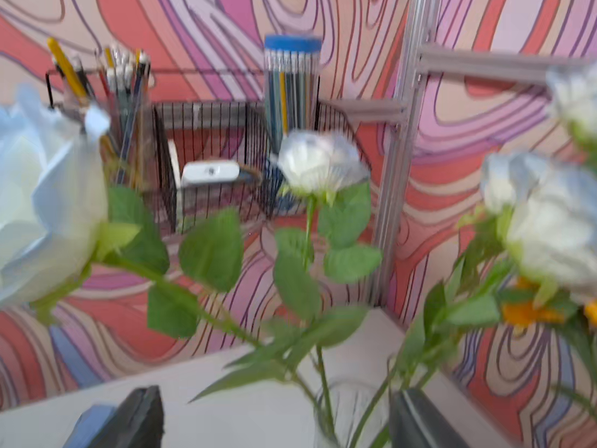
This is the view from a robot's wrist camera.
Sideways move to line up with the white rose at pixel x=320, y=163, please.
30 mm to the right
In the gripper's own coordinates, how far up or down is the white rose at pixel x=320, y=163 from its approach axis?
29 mm down
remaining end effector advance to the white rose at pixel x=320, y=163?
about 240 mm
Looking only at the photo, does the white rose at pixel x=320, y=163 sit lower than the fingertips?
no
